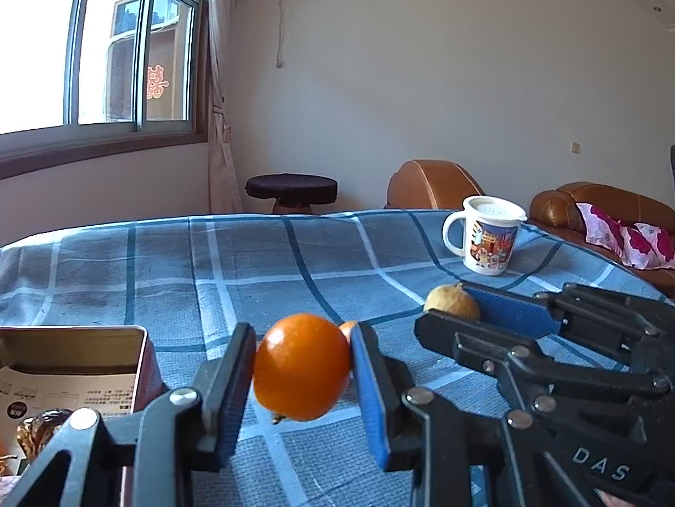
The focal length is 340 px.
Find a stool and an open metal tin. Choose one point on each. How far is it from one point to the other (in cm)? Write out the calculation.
Stool: at (291, 191), depth ≈ 207.9 cm
Open metal tin: at (51, 338), depth ≈ 20.3 cm
Difference across the image ≈ 42.6 cm
Depth difference = 207.9 - 20.3 = 187.6 cm
Distance = √(difference across the image² + depth difference²) = √(42.6² + 187.6²) = 192.4 cm
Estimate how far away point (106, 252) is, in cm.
36.4
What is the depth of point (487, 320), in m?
0.143
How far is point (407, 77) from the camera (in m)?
2.194
